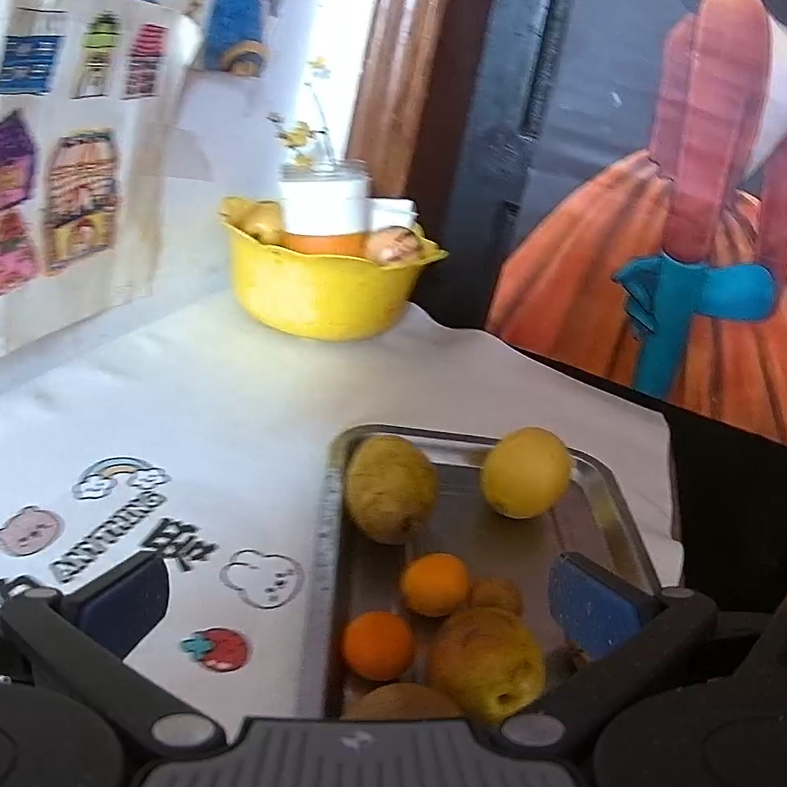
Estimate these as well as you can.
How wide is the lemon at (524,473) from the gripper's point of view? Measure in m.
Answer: 0.053
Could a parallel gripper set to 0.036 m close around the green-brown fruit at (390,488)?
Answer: No
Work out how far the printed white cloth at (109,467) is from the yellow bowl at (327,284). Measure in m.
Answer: 0.236
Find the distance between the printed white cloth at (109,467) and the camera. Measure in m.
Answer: 0.345
